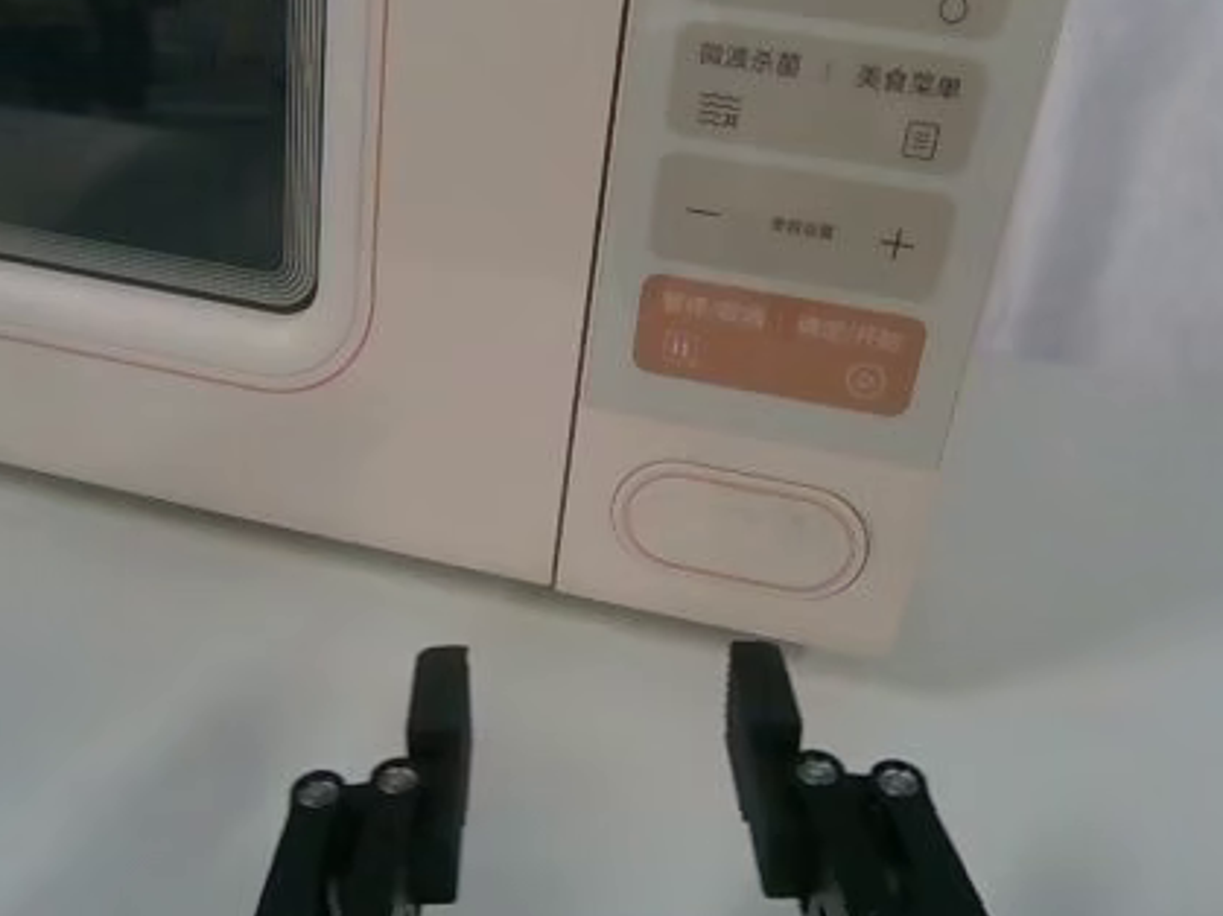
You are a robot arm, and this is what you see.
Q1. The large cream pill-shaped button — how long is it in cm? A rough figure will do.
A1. 6 centimetres

